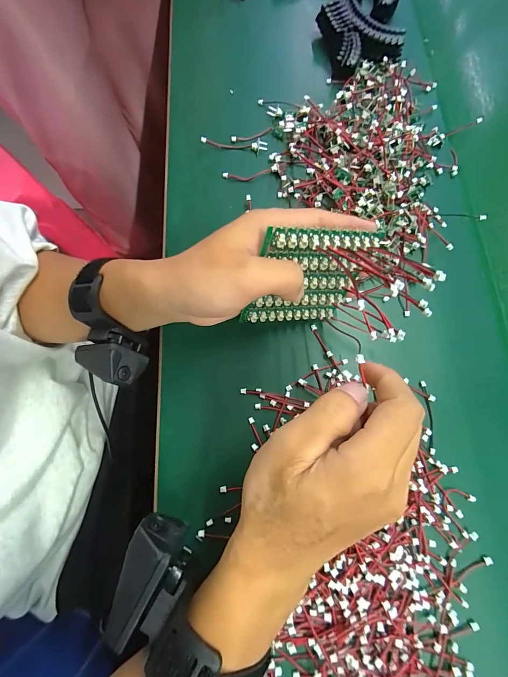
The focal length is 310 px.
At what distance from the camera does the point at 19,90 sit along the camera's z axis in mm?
514

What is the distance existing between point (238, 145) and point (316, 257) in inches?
7.94

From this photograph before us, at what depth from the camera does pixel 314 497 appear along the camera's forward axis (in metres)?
0.14

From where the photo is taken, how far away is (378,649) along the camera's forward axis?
0.683 ft

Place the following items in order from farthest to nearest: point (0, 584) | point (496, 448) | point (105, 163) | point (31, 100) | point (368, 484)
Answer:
point (105, 163) → point (31, 100) → point (496, 448) → point (0, 584) → point (368, 484)

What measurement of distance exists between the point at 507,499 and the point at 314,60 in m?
0.54

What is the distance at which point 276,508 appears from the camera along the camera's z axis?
15.2 centimetres

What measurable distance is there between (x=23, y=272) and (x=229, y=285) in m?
0.19

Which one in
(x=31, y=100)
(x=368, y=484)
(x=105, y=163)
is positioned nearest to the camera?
(x=368, y=484)

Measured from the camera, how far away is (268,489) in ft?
0.51

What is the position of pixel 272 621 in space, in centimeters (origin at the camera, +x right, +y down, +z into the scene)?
(1.0, 14.6, 16.0)

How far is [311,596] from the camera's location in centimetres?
21.6

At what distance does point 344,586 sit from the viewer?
0.21 m

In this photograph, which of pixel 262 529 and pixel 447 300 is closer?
pixel 262 529

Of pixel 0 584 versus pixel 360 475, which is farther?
pixel 0 584

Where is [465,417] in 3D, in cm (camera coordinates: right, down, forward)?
(22.3, 8.3, 32.9)

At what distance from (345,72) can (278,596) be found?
18.66 inches

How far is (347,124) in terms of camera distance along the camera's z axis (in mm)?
324

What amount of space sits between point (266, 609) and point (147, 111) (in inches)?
36.30

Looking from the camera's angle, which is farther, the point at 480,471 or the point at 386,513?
the point at 480,471

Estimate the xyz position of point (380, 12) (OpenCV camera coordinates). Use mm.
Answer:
(151, -391, 372)

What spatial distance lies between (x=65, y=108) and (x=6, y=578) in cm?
66.7

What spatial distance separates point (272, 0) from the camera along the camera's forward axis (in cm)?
40.7
